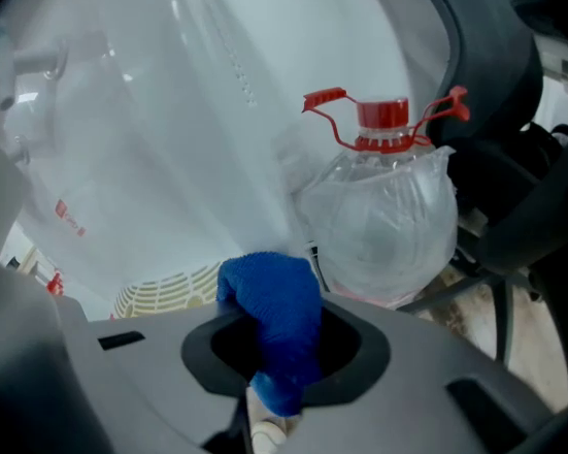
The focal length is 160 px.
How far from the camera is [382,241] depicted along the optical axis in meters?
0.16

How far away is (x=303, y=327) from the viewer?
6.8 cm

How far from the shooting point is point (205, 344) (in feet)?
0.17

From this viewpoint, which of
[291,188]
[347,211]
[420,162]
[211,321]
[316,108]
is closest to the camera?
[211,321]

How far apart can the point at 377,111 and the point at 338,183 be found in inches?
3.64

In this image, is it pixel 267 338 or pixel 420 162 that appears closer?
pixel 267 338

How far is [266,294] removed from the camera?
0.07m

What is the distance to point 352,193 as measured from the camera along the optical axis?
0.17 metres

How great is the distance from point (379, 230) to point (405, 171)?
0.07 m

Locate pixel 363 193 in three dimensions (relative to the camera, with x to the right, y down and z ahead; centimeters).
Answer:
(8.8, -3.6, 15.9)

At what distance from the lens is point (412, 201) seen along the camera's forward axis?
0.13m

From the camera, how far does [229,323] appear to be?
65 millimetres

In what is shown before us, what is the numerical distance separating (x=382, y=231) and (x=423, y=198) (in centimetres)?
5.4

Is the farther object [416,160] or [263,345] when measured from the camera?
[416,160]

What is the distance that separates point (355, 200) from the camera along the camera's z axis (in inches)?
6.58

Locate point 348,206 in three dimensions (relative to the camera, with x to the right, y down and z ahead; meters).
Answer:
(0.076, -0.023, 0.174)

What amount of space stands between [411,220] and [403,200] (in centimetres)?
2.3

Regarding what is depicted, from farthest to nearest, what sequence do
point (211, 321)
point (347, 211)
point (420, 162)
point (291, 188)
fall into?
point (291, 188) → point (347, 211) → point (420, 162) → point (211, 321)

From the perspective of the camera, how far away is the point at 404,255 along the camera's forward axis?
0.492 ft

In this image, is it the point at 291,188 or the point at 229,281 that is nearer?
the point at 229,281

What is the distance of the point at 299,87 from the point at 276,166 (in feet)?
0.53

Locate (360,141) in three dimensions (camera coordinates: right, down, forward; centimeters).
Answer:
(9.0, -9.9, 15.6)
